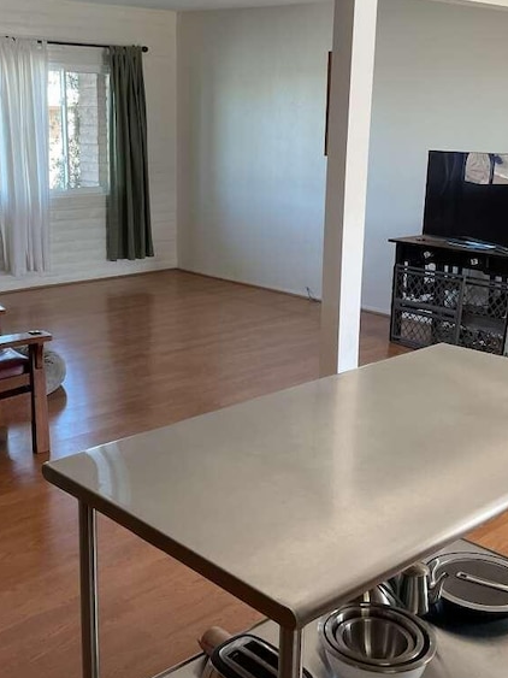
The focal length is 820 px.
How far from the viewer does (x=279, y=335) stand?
18.6 ft

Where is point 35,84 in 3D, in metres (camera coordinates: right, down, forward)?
(-1.77, -2.05, 6.49)

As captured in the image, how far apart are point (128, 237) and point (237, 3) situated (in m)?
2.22

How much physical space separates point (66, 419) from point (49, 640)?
5.81 ft

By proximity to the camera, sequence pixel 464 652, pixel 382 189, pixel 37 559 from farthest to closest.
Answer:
pixel 382 189 > pixel 37 559 > pixel 464 652

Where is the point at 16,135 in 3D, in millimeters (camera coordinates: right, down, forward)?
(-1901, -1628, 6425)

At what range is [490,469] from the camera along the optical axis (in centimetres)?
160

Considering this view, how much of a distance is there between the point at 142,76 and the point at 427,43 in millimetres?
2670

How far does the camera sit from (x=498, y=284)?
4.95 meters

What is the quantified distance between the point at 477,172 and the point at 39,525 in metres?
3.53

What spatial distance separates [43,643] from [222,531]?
126cm

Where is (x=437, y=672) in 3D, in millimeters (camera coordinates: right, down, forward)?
(414, 754, 1921)

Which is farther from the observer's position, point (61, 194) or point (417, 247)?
point (61, 194)

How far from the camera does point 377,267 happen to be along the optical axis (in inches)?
249

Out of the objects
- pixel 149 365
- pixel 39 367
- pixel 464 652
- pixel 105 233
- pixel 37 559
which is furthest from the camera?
pixel 105 233

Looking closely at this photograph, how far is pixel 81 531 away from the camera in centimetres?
168

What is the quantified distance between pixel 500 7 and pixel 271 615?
373 cm

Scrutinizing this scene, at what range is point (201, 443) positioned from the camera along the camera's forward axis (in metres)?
1.73

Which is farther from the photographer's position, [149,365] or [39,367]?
[149,365]

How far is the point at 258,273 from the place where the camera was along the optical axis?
7.23m

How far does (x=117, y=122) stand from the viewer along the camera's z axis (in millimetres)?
6997

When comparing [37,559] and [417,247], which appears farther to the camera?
[417,247]

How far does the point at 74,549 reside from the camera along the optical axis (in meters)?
2.86
